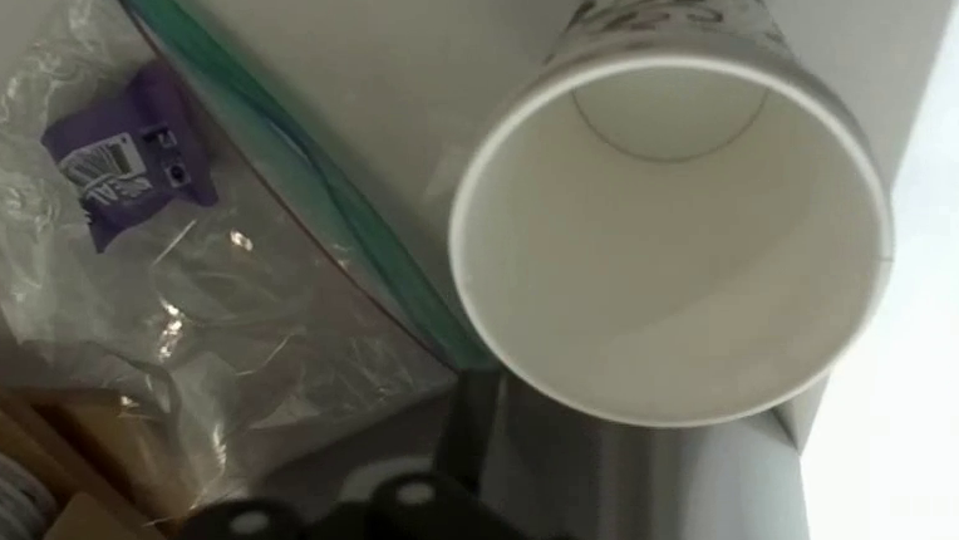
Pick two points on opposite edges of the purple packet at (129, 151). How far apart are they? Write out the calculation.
Actual size ≈ 3.9 cm
Endpoints: (104, 100), (159, 210)
Apparent size = sqrt((159 - 104)^2 + (210 - 100)^2) = 123 px
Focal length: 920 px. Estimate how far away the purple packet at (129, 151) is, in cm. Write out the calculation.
Distance = focal length * actual size / apparent size = 920 * 3.9 / 123 = 29.2 cm
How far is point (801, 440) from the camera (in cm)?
38.5
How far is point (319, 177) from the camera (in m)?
0.317
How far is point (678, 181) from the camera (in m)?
0.294
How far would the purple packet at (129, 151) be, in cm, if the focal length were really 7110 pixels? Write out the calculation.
Distance = focal length * actual size / apparent size = 7110 * 3.9 / 123 = 225.4 cm
